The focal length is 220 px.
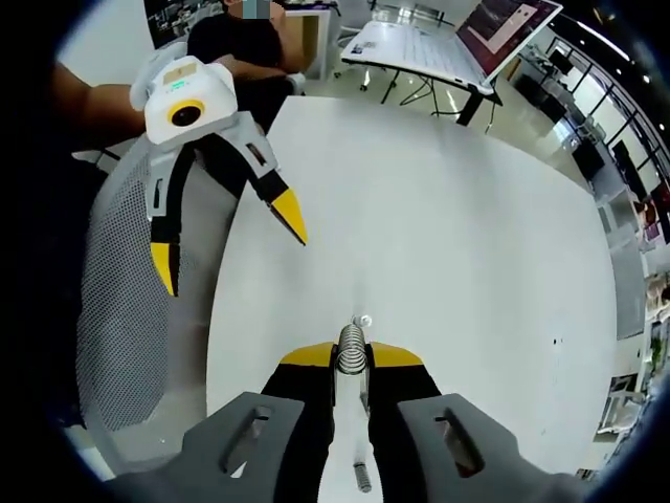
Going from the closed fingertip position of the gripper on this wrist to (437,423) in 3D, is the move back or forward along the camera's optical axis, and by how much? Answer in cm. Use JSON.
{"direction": "back", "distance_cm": 8.3}

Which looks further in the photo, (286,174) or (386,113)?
(386,113)

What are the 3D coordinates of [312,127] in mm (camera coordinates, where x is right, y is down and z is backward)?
(-58, -219, -365)

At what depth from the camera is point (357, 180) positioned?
0.325 m

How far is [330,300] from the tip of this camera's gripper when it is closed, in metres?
0.135

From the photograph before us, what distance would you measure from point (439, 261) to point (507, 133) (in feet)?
8.352

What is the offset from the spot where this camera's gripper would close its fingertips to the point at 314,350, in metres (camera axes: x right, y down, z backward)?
(-0.018, -0.012, 0.029)

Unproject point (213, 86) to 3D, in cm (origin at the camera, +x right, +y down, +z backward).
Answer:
(-8.5, -10.4, -9.7)

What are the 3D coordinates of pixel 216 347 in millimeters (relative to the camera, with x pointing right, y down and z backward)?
(-160, 127, -223)

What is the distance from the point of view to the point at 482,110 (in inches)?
70.81

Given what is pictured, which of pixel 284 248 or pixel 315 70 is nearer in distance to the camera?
pixel 284 248

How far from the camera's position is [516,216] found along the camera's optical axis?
33.7 centimetres

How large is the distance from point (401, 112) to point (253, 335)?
19.32 inches

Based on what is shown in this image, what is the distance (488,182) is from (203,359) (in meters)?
0.564

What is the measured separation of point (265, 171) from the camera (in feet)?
0.559

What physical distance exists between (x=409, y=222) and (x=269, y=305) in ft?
0.719

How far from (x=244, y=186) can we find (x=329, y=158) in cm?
14.2

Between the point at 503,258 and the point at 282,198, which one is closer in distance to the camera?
the point at 282,198

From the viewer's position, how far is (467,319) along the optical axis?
0.858 feet

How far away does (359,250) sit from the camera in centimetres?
28.5

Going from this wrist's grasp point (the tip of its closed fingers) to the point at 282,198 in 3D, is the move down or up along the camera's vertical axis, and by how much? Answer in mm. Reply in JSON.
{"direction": "up", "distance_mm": 102}

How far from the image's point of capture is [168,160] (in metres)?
0.132

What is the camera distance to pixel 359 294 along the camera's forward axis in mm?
264

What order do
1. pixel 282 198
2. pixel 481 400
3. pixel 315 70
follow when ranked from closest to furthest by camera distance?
pixel 282 198, pixel 481 400, pixel 315 70

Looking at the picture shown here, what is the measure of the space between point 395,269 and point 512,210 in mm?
292

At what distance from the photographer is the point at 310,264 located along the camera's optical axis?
0.896 feet

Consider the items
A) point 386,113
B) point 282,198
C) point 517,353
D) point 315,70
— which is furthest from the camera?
point 315,70
